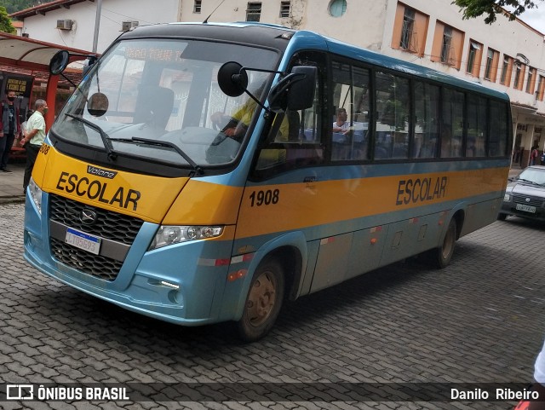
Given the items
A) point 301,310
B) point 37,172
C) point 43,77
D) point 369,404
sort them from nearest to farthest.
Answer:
point 369,404 → point 37,172 → point 301,310 → point 43,77

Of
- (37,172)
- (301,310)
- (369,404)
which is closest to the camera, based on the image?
(369,404)

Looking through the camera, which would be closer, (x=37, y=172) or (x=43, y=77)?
(x=37, y=172)

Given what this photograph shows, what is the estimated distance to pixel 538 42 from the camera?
139ft

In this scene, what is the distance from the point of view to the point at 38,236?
226 inches

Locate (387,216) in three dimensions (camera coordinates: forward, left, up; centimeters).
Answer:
(798, -136, -13)

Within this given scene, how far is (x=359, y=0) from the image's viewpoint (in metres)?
26.1

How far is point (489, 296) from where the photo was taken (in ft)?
30.1

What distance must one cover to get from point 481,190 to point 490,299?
126 inches

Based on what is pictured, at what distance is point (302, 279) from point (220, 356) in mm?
1209

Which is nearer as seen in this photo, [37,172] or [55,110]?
[37,172]

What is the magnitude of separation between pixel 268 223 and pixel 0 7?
137ft

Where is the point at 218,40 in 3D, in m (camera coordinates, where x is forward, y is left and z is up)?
(5.82, 0.47, 1.42)

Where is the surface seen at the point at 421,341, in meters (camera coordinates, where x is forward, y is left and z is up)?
(6.71, -1.48, -1.35)

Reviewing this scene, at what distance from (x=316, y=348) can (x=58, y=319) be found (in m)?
2.24

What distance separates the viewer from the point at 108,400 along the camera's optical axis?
4359mm

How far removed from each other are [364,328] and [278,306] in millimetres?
1190

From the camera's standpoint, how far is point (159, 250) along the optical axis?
502 centimetres

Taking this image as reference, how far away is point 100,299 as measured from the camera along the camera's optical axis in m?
5.87

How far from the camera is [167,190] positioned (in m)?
5.07

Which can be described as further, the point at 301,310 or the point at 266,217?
the point at 301,310

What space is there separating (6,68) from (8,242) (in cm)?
886

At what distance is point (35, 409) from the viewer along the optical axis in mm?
4094
